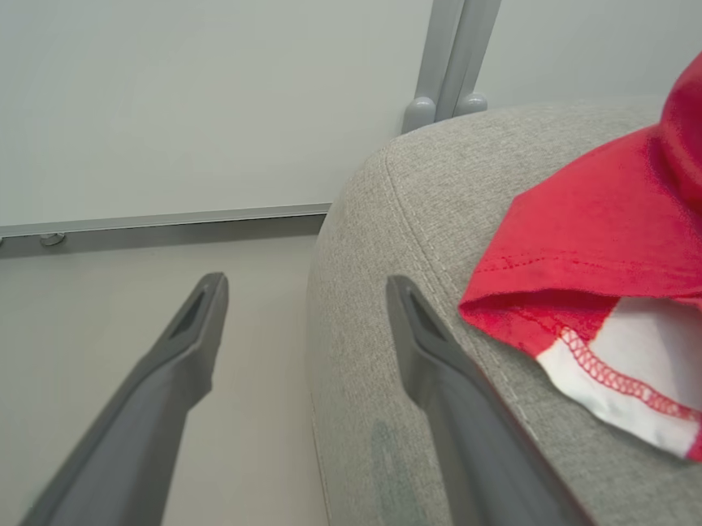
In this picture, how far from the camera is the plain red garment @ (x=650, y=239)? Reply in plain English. Looking through the camera, the plain red garment @ (x=650, y=239) is about 5.7 inches away.
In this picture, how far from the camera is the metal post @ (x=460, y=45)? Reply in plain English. Looking through the camera, the metal post @ (x=460, y=45) is about 18.9 inches away.
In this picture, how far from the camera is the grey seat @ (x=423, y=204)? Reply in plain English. Looking through the camera, the grey seat @ (x=423, y=204) is about 8.0 inches away.
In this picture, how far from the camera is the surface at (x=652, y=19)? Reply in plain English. Looking through the camera, the surface at (x=652, y=19) is about 19.9 inches away.
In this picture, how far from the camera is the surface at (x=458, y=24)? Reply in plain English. Looking through the camera, the surface at (x=458, y=24) is about 18.3 inches away.
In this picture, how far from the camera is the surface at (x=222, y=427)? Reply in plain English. Looking through the camera, the surface at (x=222, y=427) is about 16.8 inches away.
